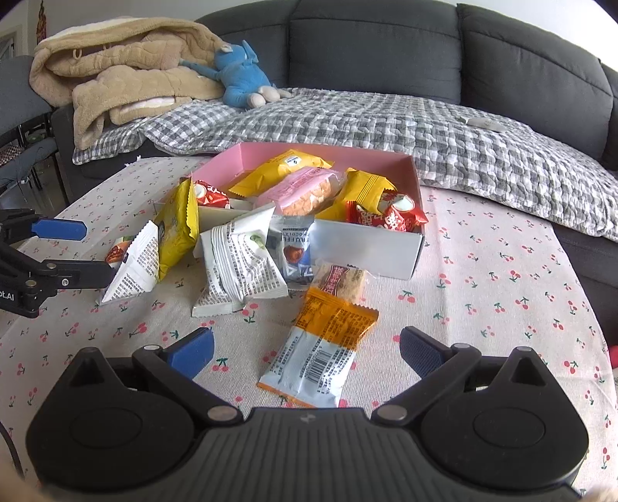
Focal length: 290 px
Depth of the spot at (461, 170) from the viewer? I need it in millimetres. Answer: Around 341 millimetres
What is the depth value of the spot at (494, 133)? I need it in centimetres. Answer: Around 38.2 centimetres
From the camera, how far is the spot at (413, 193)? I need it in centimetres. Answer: Around 27.8 centimetres
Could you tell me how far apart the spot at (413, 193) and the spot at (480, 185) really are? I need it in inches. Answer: Around 5.5 inches
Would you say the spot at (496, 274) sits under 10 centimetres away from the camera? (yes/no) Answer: No
